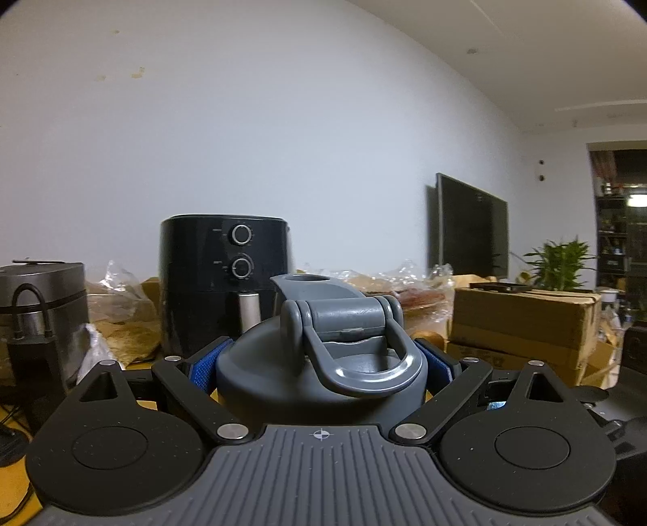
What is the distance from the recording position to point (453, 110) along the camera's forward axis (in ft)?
5.336

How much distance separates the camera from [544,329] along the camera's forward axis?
31.5cm

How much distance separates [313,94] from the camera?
3.493 ft

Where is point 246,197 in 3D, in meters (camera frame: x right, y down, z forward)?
(-0.245, -0.251, 0.951)

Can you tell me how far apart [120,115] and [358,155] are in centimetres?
93.8

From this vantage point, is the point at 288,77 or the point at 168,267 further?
the point at 288,77

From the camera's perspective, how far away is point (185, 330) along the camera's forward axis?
1.546 feet

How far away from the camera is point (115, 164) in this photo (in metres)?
0.703

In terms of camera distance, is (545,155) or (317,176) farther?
(545,155)

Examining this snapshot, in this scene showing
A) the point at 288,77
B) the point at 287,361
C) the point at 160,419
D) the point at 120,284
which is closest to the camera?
the point at 160,419

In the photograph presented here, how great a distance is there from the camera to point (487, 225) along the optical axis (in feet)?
5.634

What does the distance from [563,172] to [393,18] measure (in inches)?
90.32

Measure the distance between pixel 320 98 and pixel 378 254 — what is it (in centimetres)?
71.3

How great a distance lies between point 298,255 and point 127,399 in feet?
3.327

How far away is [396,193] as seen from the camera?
133.6 cm

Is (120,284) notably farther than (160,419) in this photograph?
Yes

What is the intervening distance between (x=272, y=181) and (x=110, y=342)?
2.375 feet

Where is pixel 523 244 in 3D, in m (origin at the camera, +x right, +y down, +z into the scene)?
(1.927, -0.274, 2.381)

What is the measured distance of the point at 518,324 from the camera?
1.160ft

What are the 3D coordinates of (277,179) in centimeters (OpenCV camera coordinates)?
(-15.0, -32.7, 100.7)

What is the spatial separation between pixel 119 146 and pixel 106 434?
95.5 centimetres

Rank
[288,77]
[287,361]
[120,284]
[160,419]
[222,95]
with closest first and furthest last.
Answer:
[160,419], [287,361], [120,284], [222,95], [288,77]

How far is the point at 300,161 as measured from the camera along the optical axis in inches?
41.48
